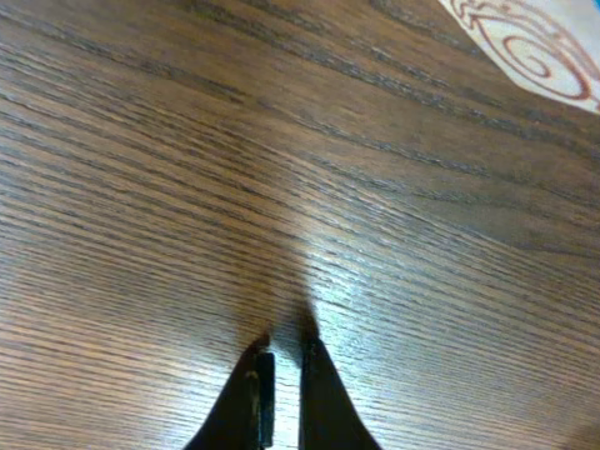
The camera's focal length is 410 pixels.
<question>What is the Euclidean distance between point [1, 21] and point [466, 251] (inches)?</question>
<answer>Just about 3.7 inches.</answer>
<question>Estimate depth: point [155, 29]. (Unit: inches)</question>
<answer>Close to 2.3 inches.</answer>
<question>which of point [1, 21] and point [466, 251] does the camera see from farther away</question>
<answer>The farther one is point [466, 251].</answer>
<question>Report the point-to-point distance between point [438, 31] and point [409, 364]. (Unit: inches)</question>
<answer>The distance is about 3.1 inches.</answer>
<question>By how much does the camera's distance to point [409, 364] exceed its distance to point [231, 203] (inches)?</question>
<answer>Depth difference is 1.3 inches.</answer>
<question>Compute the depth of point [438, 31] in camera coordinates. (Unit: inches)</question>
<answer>That's 2.6 inches.</answer>
